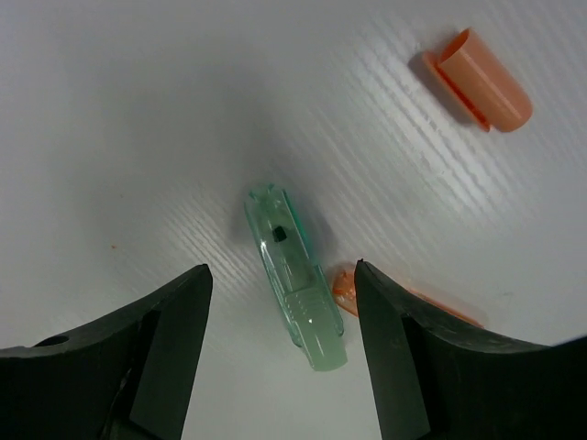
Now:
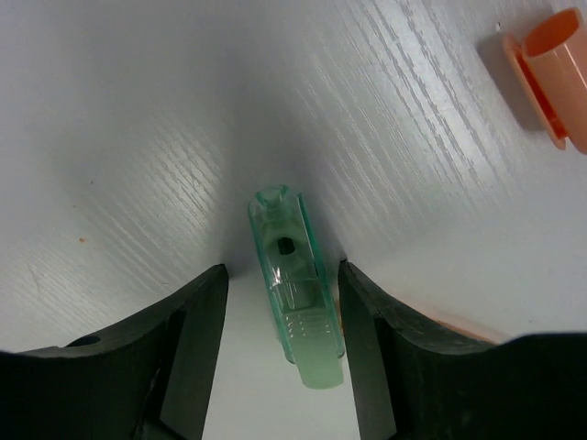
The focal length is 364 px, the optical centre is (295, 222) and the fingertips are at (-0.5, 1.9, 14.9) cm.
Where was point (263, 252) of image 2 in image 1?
[260, 242]
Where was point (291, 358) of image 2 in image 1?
[297, 342]
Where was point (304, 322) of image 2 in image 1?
[302, 301]
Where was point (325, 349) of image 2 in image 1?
[325, 328]
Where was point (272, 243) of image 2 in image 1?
[267, 233]
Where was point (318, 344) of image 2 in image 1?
[318, 322]
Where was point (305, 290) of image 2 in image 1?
[300, 271]
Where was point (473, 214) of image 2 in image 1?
[433, 196]
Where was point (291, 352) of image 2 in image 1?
[296, 336]
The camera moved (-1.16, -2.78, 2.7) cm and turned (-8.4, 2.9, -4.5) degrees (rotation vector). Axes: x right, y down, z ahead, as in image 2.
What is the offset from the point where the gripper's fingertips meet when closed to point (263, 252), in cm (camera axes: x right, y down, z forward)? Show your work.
In image 1: (260, 242)
Lens distortion: small
With the camera's turn undone = (260, 242) rotated by (8.4, -2.9, 4.5) degrees = (242, 185)
Shift in y = 185 - 252 = -67 px
Pixels from centre = 185 - 222 = -37 px
Depth = (focal length · move down - pixels from centre · move ahead) / shift = (364 · (-2.78) - (-37) · 2.7) / (-67) = (-1011.92 - (-99.9)) / (-67) = -912.02 / (-67) = 13.6 cm
Right of the camera = (x - centre x) · depth / focal length = (263 - 295) · 13.6 / 364 = -1.2 cm
Down from the camera = (y - centre y) · depth / focal length = (252 - 222) · 13.6 / 364 = 1.1 cm
Offset = (right, down, depth) - fingertips = (-1.2, 1.1, 13.6) - (-0.5, 1.9, 14.9) = (-0.7, -0.8, -1.3) cm
Between the fingers? maybe
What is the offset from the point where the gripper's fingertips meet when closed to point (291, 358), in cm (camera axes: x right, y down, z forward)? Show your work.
In image 1: (297, 342)
Lens distortion: small
With the camera's turn undone = (297, 342) rotated by (8.4, -2.9, 4.5) degrees = (272, 284)
Shift in y = 284 - 358 = -74 px
Pixels from centre = 284 - 222 = 62 px
Depth = (focal length · move down - pixels from centre · move ahead) / shift = (364 · (-2.78) - 62 · 2.7) / (-74) = (-1011.92 - 167.4) / (-74) = -1179.32 / (-74) = 15.9 cm
Right of the camera = (x - centre x) · depth / focal length = (291 - 295) · 15.9 / 364 = -0.2 cm
Down from the camera = (y - centre y) · depth / focal length = (358 - 222) · 15.9 / 364 = 5.9 cm
Offset = (right, down, depth) - fingertips = (-0.2, 5.9, 15.9) - (-0.5, 1.9, 14.9) = (0.3, 4.0, 1.0) cm
Between the fingers? no
